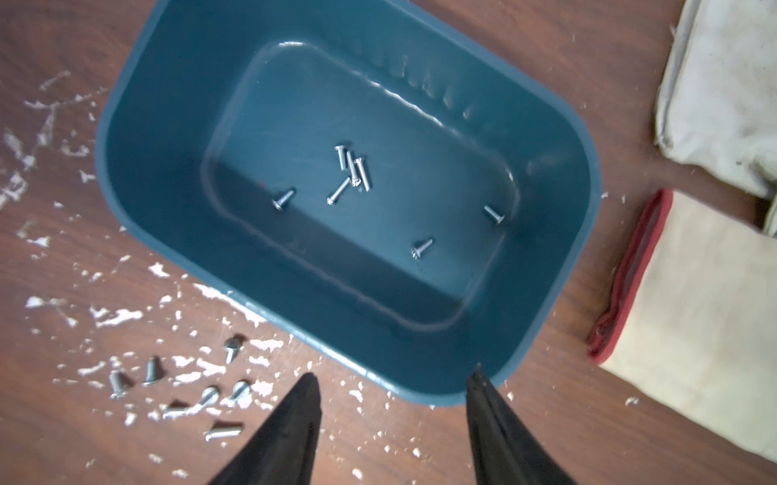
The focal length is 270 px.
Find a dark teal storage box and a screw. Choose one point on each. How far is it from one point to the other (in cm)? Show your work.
Dark teal storage box: at (252, 83), depth ≈ 20.0 cm
Screw: at (333, 197), depth ≈ 20.0 cm
Gap in the image plane ≈ 9.8 cm
Depth gap = 20.0 − 20.0 = 0.0 cm
Distance = √(gap in the image plane² + depth gap²) = √(9.8² + 0.0²) = 9.8 cm
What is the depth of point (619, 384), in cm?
20.7
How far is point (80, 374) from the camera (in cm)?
20.7
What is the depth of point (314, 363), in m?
0.207
